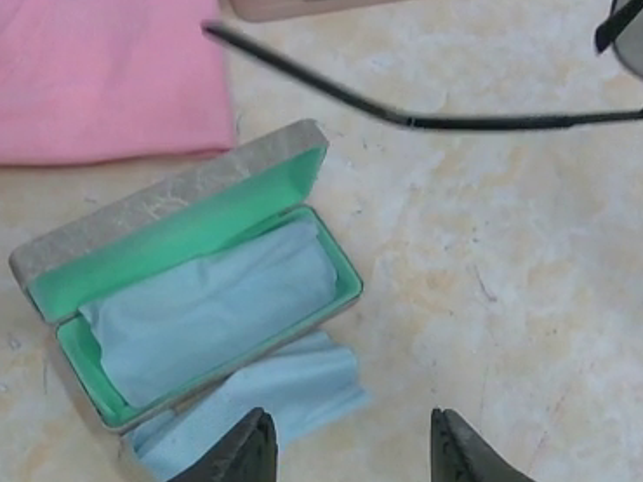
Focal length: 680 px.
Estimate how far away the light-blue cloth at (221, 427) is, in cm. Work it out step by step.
Real size: about 12.6 cm
Edges: (146, 465), (354, 361)
Apparent size = sqrt((354 - 146)^2 + (465 - 361)^2) = 233 px
Distance from the camera = focal length * real size / apparent size = 680 * 12.6 / 233 = 36.8 cm
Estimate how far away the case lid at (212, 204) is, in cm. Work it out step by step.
Real size: about 15.8 cm
Edges: (25, 290), (323, 154)
Apparent size = sqrt((323 - 25)^2 + (290 - 154)^2) = 328 px
Distance from the camera = focal length * real size / apparent size = 680 * 15.8 / 328 = 32.8 cm
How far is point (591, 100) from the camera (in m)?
0.49
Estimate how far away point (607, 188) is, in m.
0.47
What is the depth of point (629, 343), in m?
0.43
